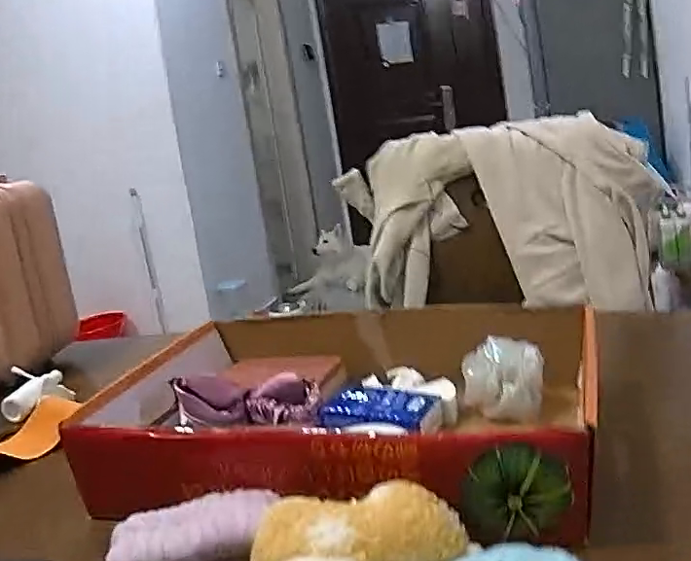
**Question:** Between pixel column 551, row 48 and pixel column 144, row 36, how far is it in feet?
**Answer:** 5.6ft

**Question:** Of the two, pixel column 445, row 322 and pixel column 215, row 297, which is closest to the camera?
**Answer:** pixel column 445, row 322

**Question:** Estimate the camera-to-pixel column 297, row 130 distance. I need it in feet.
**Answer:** 14.4ft

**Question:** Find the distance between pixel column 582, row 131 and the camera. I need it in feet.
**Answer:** 4.0ft

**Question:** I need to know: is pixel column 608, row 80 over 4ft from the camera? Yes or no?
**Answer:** yes

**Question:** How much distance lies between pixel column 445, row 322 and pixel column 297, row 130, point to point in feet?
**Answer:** 12.9ft

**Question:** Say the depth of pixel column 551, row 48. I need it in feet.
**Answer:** 9.6ft

